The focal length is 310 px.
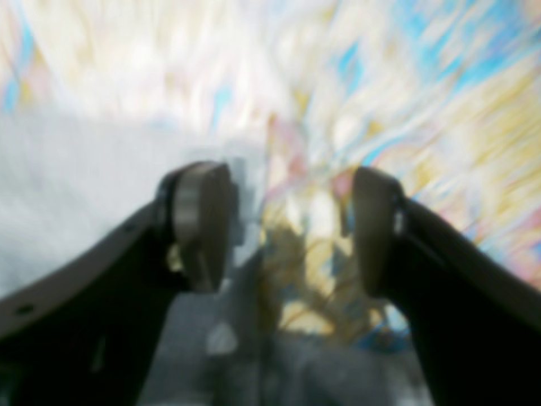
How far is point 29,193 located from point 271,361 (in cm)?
13.5

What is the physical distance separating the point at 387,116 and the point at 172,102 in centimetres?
11.7

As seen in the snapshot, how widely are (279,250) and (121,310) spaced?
9.8 centimetres

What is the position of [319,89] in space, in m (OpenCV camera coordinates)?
(0.027, -0.061, 0.167)

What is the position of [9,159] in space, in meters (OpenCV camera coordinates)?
(-0.110, -0.018, 0.135)

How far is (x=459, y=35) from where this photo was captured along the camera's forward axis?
19.1 cm

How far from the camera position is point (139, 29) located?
0.146 m

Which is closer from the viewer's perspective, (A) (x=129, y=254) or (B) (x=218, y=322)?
(A) (x=129, y=254)

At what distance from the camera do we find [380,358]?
0.170 m

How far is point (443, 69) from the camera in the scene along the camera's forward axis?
0.613ft

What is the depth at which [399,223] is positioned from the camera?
8.1 cm

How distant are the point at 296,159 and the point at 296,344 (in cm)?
9.6

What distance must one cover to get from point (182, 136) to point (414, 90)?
136 millimetres

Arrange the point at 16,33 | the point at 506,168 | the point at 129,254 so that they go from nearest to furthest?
the point at 129,254 → the point at 16,33 → the point at 506,168

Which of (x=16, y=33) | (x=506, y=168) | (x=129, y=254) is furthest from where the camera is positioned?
(x=506, y=168)

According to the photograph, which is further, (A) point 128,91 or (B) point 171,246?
(A) point 128,91

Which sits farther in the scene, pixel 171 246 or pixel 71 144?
pixel 71 144

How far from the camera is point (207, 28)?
0.504 ft

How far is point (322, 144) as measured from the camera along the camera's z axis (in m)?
0.167

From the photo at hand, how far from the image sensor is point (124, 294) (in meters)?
0.071

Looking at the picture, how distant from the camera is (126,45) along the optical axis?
14.5cm

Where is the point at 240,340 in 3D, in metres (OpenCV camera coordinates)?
(-0.015, 0.069, 0.155)

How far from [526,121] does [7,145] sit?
0.297 meters
